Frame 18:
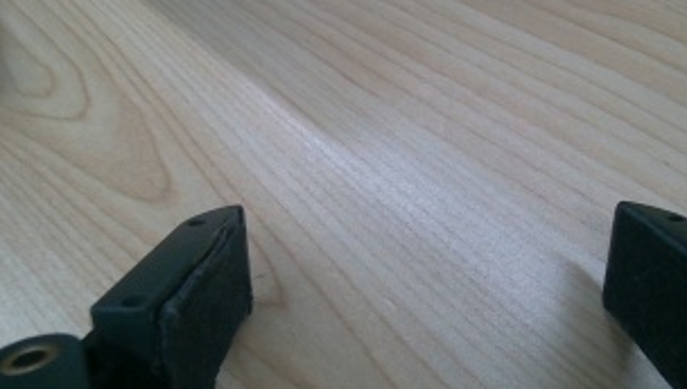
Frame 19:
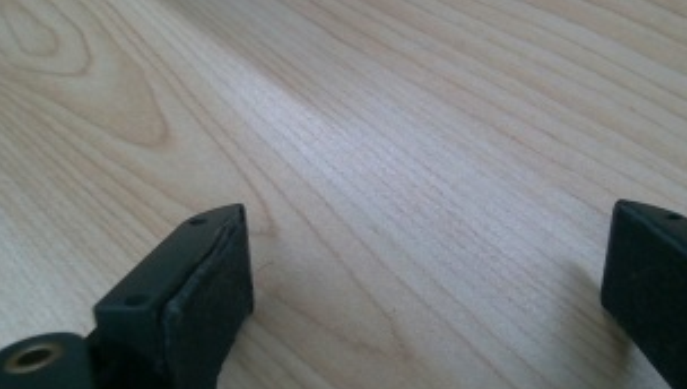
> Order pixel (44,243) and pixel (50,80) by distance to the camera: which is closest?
Pixel (44,243).
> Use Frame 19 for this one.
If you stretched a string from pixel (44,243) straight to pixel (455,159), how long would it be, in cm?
Around 9.5 centimetres.
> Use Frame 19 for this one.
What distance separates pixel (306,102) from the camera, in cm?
Around 12.9 centimetres.
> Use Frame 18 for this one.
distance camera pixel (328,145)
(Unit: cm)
Around 12.2 centimetres.
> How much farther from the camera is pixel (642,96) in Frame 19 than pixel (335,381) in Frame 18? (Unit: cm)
2.8 centimetres.
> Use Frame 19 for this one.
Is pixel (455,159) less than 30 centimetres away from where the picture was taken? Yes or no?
Yes.
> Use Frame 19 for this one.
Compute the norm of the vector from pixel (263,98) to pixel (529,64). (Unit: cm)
Around 7.3 centimetres.
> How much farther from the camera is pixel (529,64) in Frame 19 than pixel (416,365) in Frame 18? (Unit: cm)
3.6 centimetres.
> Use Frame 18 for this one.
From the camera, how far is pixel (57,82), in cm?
Around 13.8 centimetres.
